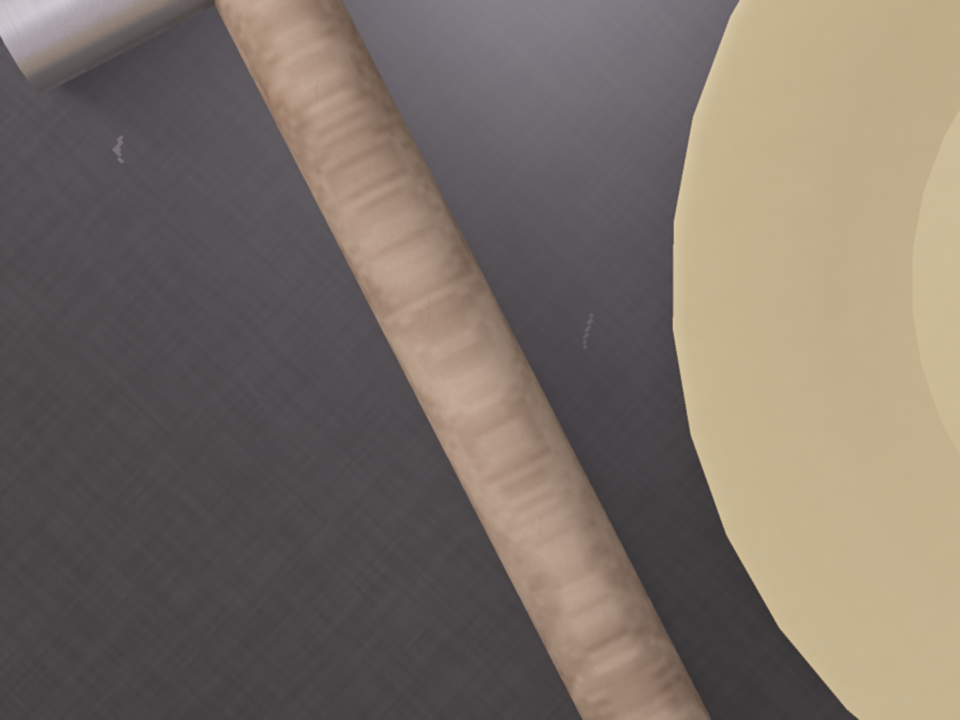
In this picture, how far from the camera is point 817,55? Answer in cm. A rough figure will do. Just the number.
43
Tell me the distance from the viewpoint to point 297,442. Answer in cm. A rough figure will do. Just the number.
45
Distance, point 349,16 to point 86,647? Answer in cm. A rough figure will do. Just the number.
15
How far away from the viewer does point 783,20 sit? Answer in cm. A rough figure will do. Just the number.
43
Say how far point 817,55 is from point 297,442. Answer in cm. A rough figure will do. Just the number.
14
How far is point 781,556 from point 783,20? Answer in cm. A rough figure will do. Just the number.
11
